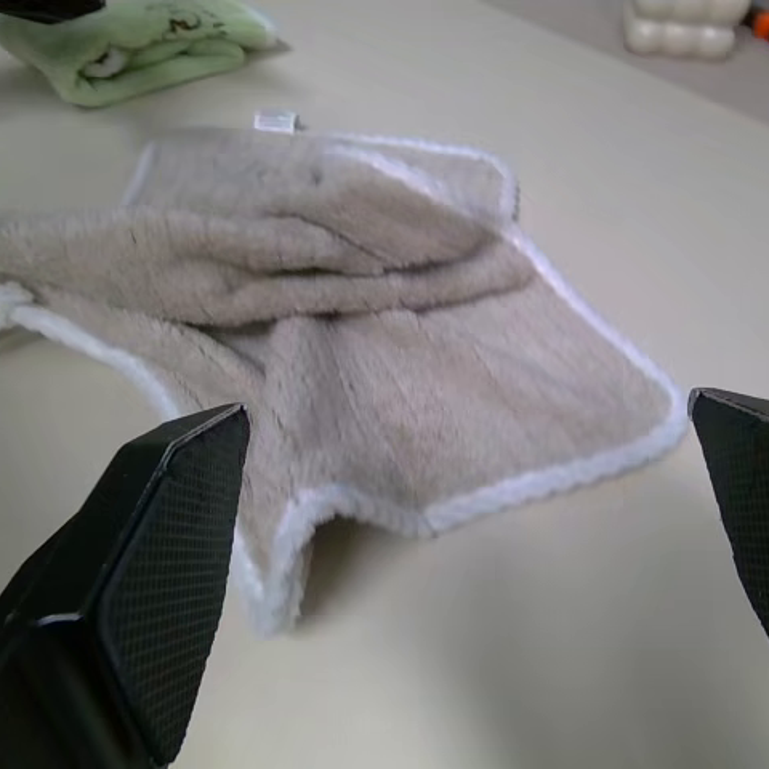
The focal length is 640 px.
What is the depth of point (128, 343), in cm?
25.2
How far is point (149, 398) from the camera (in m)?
0.236
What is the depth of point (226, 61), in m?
0.442
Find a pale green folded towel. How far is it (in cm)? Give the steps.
Position in the image: (146, 42)
Opposite edges: (24, 62), (276, 35)
Size in pixels = √((276 − 24)² + (62 − 35)²) = 253 px
Actual size ≈ 16.6 cm
Distance = focal length × actual size ÷ size in pixels = 640 × 16.6 ÷ 253 = 42.0 cm
